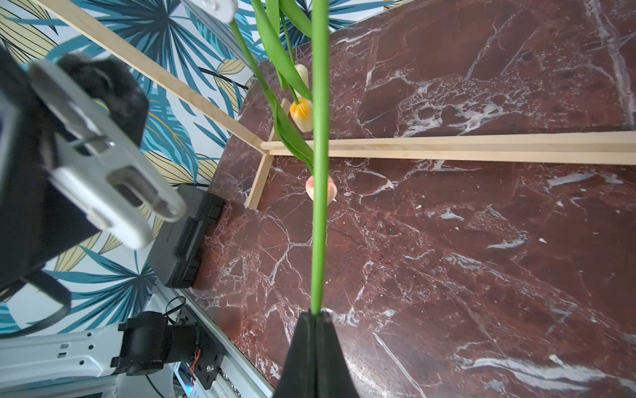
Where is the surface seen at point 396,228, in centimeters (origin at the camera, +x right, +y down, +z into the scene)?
(12.2, 4.3, 32.3)

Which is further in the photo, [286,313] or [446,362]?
[286,313]

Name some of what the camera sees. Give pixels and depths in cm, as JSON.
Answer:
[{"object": "tulip stem", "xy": [319, 224], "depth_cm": 8.0}]

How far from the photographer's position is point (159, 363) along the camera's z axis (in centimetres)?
39.6

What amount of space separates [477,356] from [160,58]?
0.894m

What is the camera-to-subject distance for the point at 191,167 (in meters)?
0.735

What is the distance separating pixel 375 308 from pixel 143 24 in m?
0.838

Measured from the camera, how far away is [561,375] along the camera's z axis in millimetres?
198

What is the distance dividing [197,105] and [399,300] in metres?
0.442

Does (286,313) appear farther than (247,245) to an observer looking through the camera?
No

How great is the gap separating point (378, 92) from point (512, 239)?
306 mm

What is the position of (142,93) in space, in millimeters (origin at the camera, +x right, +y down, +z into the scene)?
(-56, -32, 74)

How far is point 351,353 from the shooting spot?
0.996 ft

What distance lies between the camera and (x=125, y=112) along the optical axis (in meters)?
0.076

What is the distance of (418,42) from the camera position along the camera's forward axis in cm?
40.9

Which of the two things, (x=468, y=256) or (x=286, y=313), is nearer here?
(x=468, y=256)

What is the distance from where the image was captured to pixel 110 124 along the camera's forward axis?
72 millimetres

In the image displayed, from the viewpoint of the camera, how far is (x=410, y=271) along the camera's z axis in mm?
295
